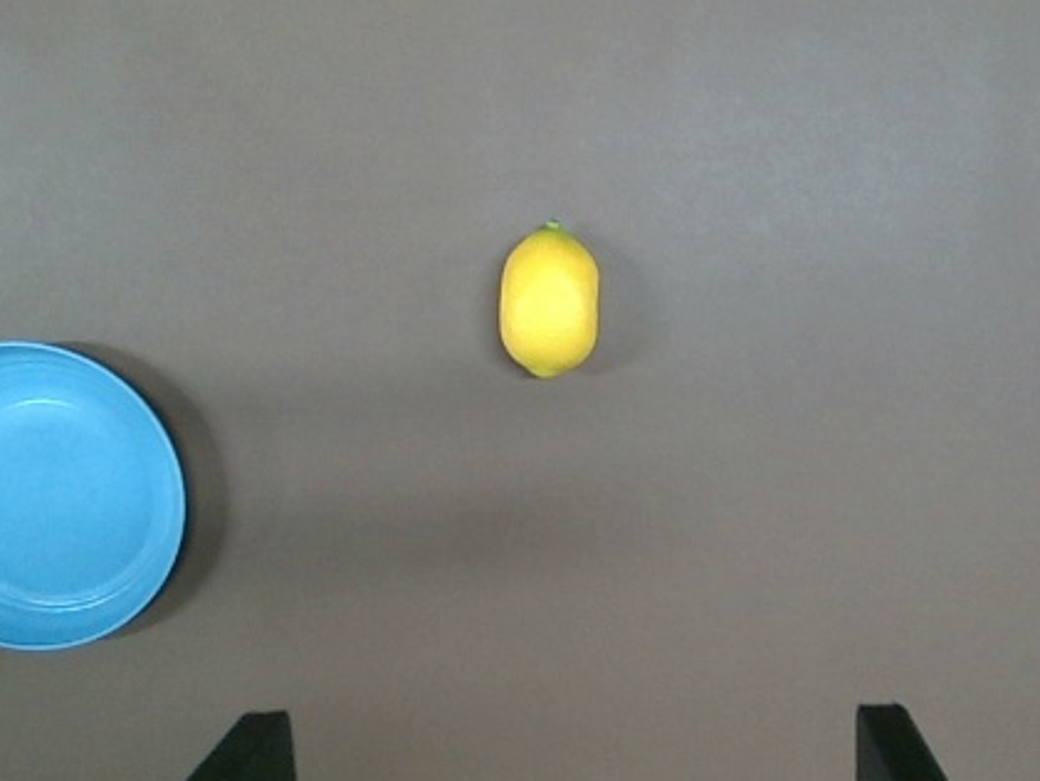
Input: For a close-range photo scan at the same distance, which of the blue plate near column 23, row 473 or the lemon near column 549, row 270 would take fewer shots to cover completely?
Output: The lemon.
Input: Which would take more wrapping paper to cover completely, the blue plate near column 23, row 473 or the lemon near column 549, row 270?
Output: The blue plate.
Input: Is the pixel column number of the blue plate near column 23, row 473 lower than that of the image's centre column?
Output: Yes.
